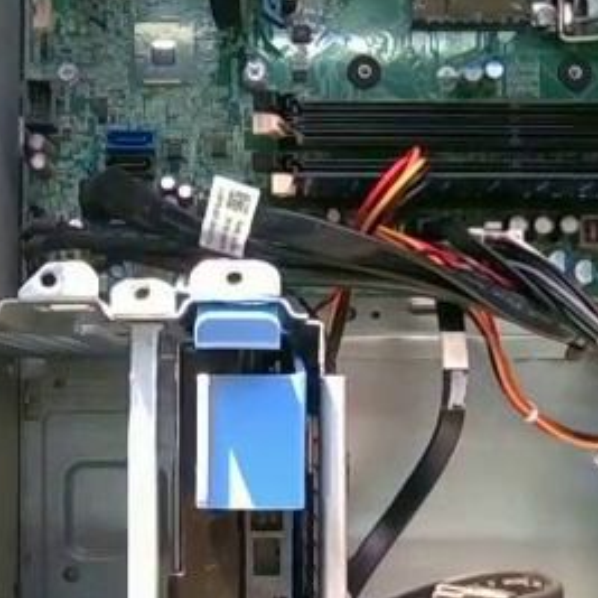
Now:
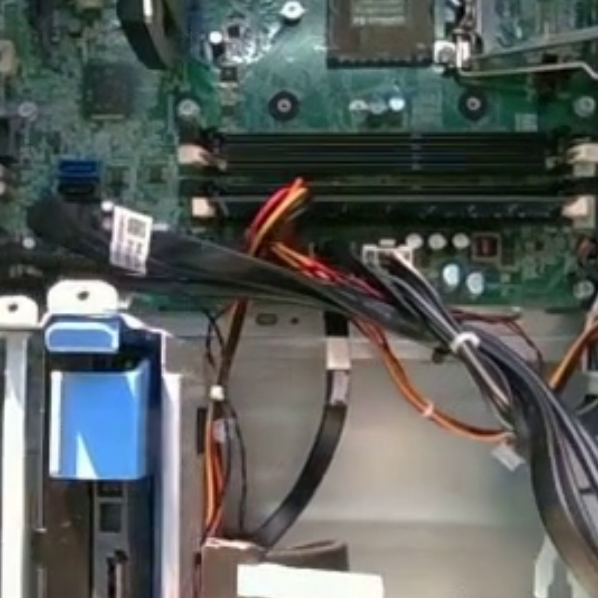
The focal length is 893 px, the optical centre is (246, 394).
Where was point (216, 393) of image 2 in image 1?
hidden
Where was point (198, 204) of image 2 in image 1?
[279, 181]
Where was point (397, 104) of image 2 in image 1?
[495, 70]
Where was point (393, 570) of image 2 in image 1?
hidden
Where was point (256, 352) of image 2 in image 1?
hidden
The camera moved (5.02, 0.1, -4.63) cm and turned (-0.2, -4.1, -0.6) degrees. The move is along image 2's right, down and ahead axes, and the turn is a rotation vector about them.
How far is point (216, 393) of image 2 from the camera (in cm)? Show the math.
In image 1: hidden, so can't triangulate
Depth by eye ~ 30.3 cm
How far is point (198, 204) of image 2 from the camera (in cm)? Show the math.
In image 1: (279, 181)
Lens distortion: small
Without the rotation = (279, 181) rotated by (0.2, 4.1, 0.6) degrees = (346, 177)
Disparity in x = 346 - 198 = 148 px
Pixels from centre = 346 - 246 = 100 px
Depth = (focal length * move right - pixels from centre * move ahead) / disparity = (893 * 5.02 - 100 * (-4.63)) / 148 = (4482.86 - (-463)) / 148 = 4945.86 / 148 = 33.4 cm
